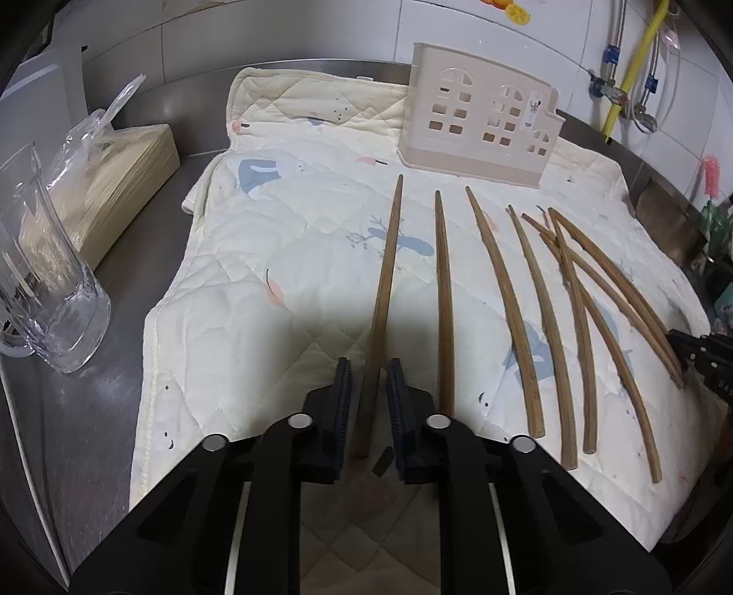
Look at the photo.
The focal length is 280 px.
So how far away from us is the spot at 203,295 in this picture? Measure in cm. 14.0 cm
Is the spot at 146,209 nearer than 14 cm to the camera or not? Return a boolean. False
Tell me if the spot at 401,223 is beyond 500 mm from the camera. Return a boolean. False
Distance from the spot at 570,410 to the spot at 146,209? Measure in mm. 393 mm
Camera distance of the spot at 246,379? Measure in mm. 117 mm
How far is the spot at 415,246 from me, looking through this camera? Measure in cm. 19.2 cm
